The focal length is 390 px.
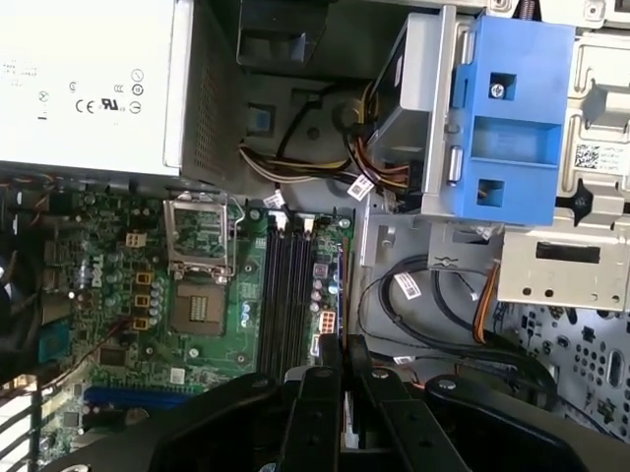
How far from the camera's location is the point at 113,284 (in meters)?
0.314

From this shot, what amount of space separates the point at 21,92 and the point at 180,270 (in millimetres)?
171

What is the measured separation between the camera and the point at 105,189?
1.040 feet

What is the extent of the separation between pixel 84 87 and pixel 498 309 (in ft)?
1.085

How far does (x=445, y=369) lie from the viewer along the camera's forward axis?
33.1cm

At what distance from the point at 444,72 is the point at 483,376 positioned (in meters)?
0.263

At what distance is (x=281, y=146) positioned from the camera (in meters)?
0.315

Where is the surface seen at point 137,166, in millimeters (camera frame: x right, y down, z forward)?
(-77, -32, 167)

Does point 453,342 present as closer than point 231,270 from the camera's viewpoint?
No

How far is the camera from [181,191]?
1.008 ft

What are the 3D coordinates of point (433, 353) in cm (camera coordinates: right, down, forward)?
(10.1, 9.7, 33.3)

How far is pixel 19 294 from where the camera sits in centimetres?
24.5

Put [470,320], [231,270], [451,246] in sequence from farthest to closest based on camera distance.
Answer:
[470,320] → [231,270] → [451,246]

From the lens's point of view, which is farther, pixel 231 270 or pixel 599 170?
pixel 231 270

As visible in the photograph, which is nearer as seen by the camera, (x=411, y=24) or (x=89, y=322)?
(x=411, y=24)

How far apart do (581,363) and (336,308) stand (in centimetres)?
17.1

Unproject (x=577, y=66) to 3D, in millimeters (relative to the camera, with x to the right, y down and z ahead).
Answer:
(113, -75, 166)

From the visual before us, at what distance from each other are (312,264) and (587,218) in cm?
19.0

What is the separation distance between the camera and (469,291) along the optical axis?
0.330 meters

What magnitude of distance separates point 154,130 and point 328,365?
121 mm

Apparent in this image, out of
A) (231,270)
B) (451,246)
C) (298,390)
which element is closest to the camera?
(298,390)

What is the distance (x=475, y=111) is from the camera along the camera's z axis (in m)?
0.157

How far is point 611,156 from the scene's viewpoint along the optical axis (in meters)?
0.168
